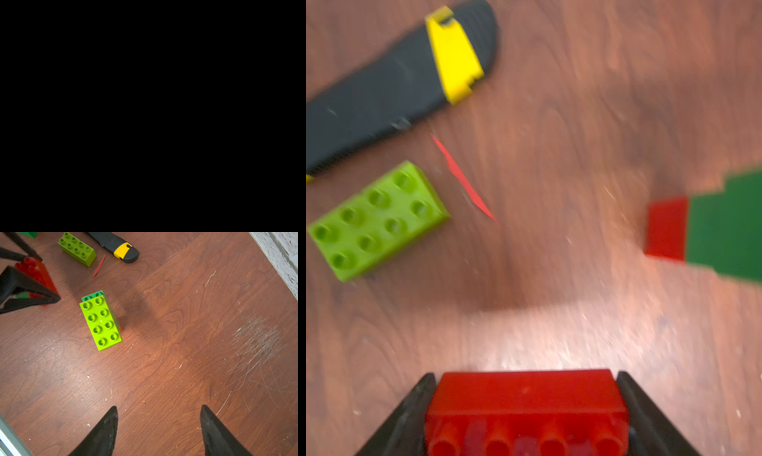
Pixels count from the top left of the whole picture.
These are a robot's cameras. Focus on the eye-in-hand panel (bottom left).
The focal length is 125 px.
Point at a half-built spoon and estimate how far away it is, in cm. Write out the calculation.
Location: (100, 322)
Opposite edges: (88, 325), (113, 314)
Span in the image = √((113 − 88)² + (325 − 314)²) = 27 px
Physical span ≈ 3.5 cm
Distance = focal length × physical span / span in the image = 125 × 3.5 / 27 = 16.2 cm
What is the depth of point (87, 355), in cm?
26.5
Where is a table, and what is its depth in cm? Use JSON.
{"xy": [181, 357], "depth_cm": 29.5}
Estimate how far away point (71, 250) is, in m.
0.26
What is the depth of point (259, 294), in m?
0.34
